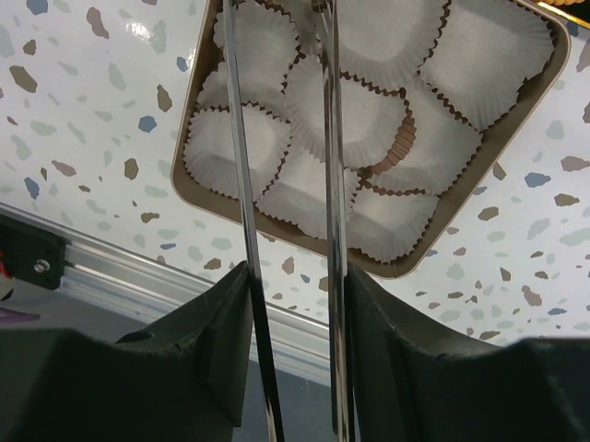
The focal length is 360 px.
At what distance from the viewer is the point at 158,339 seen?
71 mm

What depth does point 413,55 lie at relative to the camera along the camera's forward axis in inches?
8.56

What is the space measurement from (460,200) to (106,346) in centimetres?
23.4

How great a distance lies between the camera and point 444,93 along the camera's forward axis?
224 mm

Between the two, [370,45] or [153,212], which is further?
[153,212]

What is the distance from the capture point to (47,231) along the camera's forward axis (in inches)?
13.69

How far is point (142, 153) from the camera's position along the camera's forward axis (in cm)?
29.6

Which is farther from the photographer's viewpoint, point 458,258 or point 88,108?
point 458,258

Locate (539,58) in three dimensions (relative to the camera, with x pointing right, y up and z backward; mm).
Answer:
(132, 94, -199)

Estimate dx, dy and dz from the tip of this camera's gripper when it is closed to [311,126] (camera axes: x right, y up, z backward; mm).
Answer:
(7, 86, -96)

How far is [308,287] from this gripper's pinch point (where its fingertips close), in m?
0.21

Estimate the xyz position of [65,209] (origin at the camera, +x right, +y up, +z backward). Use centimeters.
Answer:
(-22.0, 1.6, -33.4)

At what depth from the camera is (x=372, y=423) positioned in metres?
0.09

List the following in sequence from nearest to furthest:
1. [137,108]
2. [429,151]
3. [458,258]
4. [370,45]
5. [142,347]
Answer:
[142,347], [370,45], [429,151], [137,108], [458,258]

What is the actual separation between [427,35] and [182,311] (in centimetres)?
20.7

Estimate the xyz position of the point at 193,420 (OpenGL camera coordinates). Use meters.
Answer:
(-0.020, -0.036, -0.067)

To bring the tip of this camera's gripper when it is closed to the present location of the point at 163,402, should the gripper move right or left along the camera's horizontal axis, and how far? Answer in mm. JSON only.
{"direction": "left", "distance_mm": 20}

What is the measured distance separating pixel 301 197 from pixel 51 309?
1.075 ft

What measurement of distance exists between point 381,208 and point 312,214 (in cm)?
5.5

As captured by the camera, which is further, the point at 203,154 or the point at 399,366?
the point at 203,154

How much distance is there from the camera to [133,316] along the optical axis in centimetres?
39.8

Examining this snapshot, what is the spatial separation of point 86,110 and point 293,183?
0.17 m

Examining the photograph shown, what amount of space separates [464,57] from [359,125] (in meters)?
0.07

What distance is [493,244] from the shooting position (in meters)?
0.31

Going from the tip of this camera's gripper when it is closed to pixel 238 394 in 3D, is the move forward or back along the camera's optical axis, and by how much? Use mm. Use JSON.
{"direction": "back", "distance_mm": 41}

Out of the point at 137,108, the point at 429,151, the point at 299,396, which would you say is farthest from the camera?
the point at 299,396

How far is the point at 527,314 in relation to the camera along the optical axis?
0.35m
